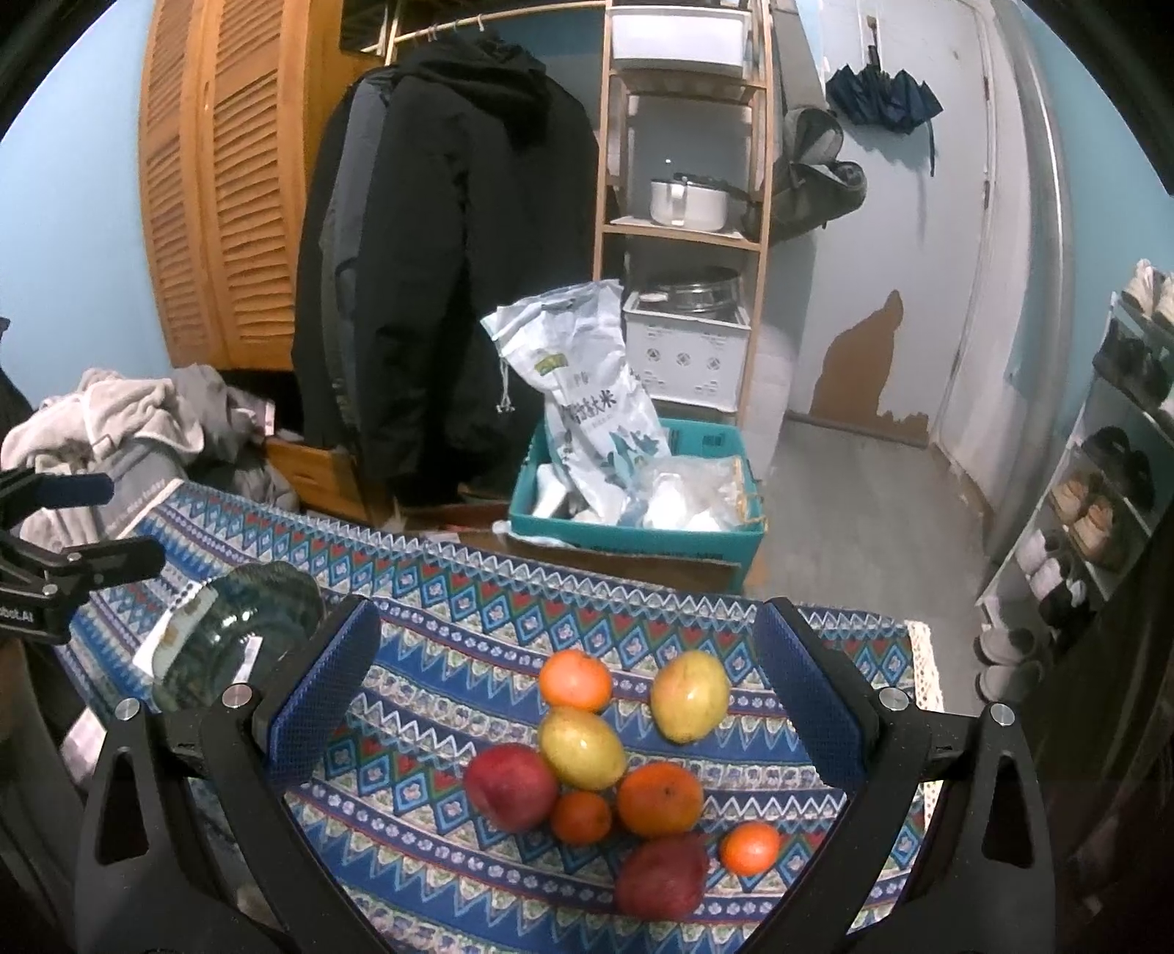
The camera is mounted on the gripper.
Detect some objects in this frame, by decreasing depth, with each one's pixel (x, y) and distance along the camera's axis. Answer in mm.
1. white plastic storage basket: [675, 357]; 760 mm
2. white electric pot: [684, 202]; 669 mm
3. white plastic rice bag: [568, 343]; 640 mm
4. teal plastic basket: [739, 547]; 580 mm
5. black hooded jacket: [480, 199]; 577 mm
6. orange fruit: [570, 677]; 351 mm
7. orange fruit: [661, 799]; 262 mm
8. orange fruit: [580, 818]; 260 mm
9. dark red fruit: [511, 785]; 259 mm

